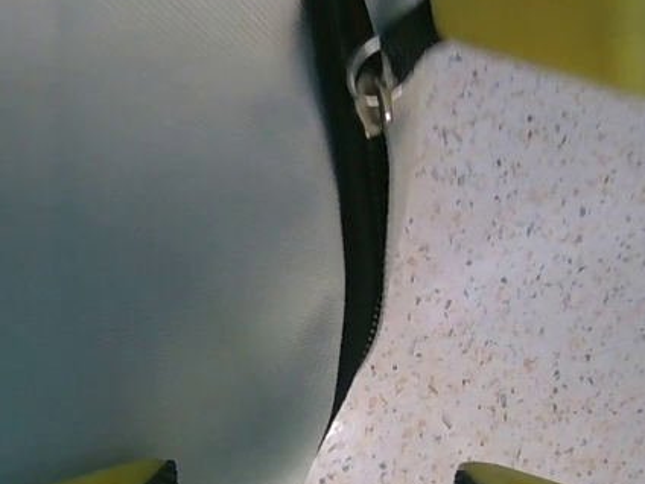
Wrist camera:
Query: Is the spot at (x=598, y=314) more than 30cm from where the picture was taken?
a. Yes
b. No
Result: b.
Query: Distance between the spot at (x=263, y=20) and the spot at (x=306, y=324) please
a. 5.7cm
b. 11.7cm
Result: a.
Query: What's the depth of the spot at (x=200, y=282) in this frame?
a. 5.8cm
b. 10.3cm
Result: b.
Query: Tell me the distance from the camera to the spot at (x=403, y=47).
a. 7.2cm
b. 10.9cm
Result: b.
